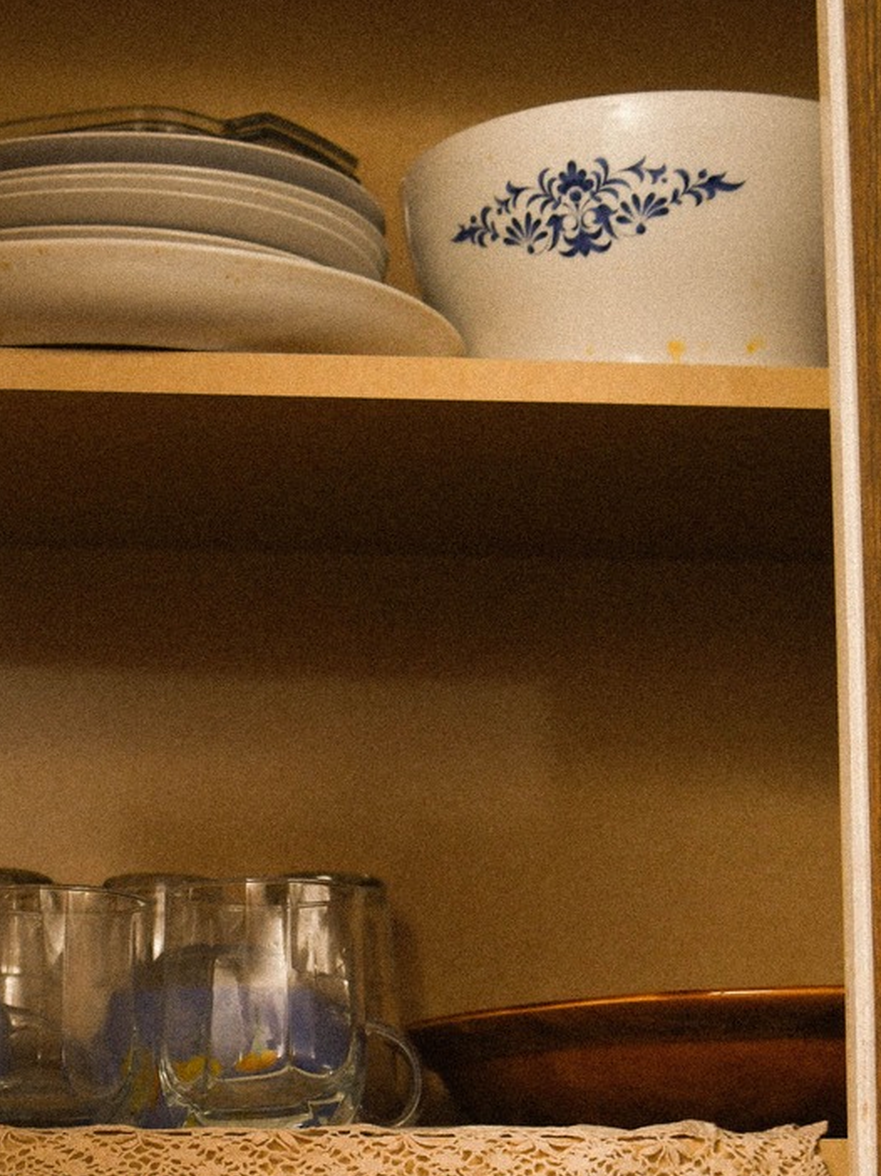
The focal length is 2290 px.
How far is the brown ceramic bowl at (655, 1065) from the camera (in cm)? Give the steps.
Edges: (421, 1057), (845, 1057)
Physical size ~ 18.9 cm
Apparent size = 845 - 421 = 424 px
Distance from the camera = focal length * physical size / apparent size = 2290 * 18.9 / 424 = 102.1 cm
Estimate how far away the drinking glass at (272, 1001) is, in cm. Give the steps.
Edges: (158, 1054), (418, 1056)
Physical size ~ 11.9 cm
Apparent size = sqrt((418 - 158)**2 + (1056 - 1054)**2) = 260 px
Distance from the camera = focal length * physical size / apparent size = 2290 * 11.9 / 260 = 104.8 cm
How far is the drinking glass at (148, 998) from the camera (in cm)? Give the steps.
Edges: (161, 870), (131, 1123)
Physical size ~ 11.8 cm
Apparent size = sqrt((161 - 131)**2 + (1123 - 870)**2) = 255 px
Distance from the camera = focal length * physical size / apparent size = 2290 * 11.8 / 255 = 106.0 cm
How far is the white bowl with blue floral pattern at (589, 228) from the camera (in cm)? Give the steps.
Edges: (406, 228), (823, 228)
Physical size ~ 19.9 cm
Apparent size = 823 - 406 = 417 px
Distance from the camera = focal length * physical size / apparent size = 2290 * 19.9 / 417 = 109.3 cm
